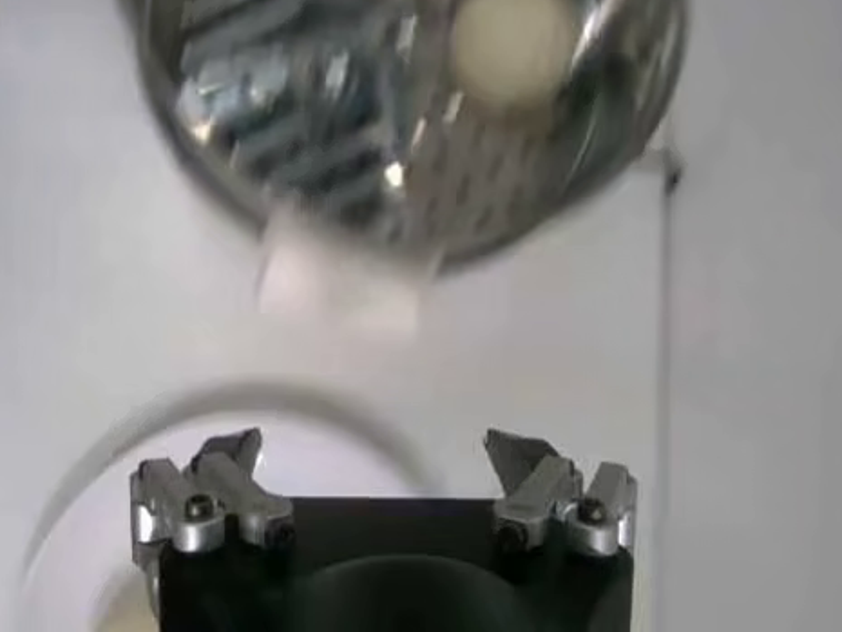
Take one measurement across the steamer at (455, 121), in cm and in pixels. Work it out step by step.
True span ≈ 25.5 cm
Edges: (162, 121), (660, 121)
Span in pixels = 660 − 162 = 498 px
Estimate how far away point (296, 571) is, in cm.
13.6
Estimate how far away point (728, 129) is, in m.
0.561
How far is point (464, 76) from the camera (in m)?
0.356
